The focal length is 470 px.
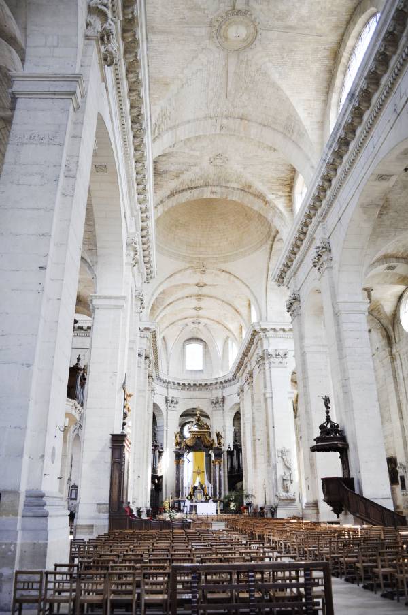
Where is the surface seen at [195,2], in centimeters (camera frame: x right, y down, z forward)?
(-26, -937, 1459)

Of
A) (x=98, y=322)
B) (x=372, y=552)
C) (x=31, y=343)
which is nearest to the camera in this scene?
(x=31, y=343)

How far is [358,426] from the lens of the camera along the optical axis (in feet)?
44.5

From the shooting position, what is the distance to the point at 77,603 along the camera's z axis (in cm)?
423

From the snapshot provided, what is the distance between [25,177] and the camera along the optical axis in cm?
681

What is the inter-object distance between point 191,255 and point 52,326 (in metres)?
24.4

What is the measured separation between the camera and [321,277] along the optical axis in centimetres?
1661

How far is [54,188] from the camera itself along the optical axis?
6.79 metres

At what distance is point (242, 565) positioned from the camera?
398 centimetres

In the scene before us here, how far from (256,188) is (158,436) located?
1010 inches

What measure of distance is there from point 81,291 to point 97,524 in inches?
476

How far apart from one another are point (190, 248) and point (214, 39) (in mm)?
15504

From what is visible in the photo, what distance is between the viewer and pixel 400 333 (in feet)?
73.9

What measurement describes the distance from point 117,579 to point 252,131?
17440 mm

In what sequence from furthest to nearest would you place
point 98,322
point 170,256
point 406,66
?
point 170,256 → point 98,322 → point 406,66

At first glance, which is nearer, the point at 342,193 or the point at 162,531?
the point at 162,531

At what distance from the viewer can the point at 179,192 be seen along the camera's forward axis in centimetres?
2395

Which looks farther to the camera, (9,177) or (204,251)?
(204,251)

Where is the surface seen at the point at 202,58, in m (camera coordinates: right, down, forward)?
(-0.03, -8.41, 16.08)

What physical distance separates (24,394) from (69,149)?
3829 millimetres

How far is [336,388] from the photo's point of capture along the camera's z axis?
1491 cm

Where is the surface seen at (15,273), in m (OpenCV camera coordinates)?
(-2.50, -0.45, 6.28)
